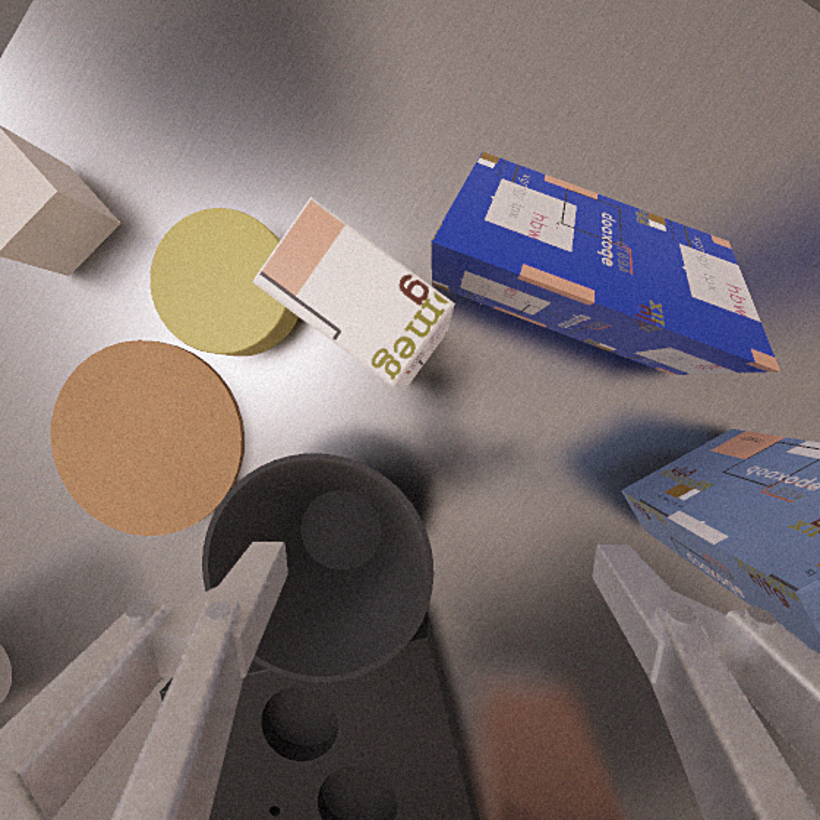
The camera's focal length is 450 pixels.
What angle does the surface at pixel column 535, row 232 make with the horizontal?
about 46 degrees
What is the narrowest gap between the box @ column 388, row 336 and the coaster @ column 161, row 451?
about 0.055 meters
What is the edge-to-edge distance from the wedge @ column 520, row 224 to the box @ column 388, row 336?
about 0.014 meters
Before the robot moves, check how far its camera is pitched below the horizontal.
about 85 degrees
